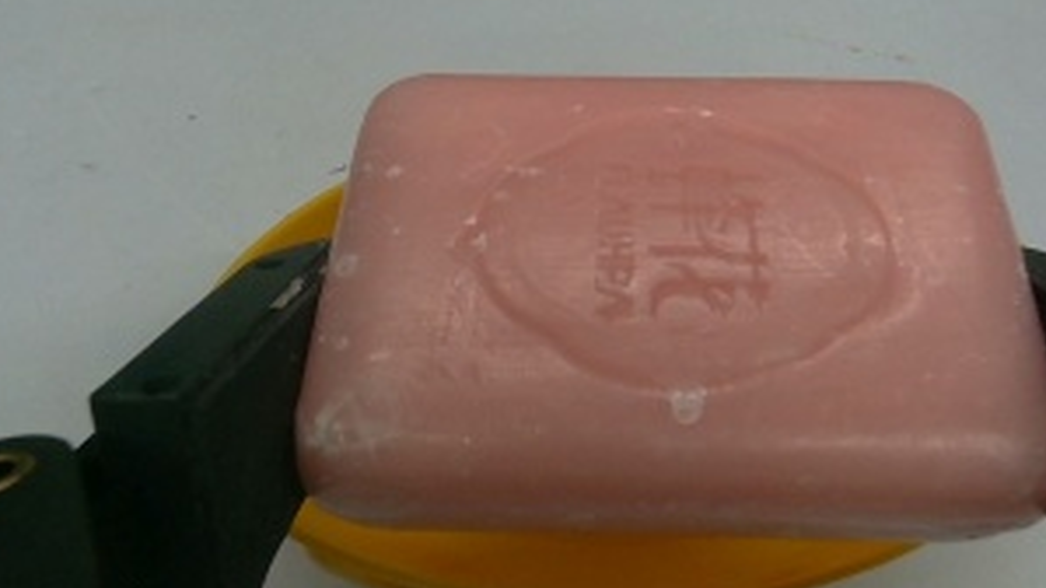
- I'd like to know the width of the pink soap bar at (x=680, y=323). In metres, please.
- 0.049 metres.
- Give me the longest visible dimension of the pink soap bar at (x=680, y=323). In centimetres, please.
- 7.3 centimetres.
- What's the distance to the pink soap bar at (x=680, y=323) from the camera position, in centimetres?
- 7.4 centimetres.
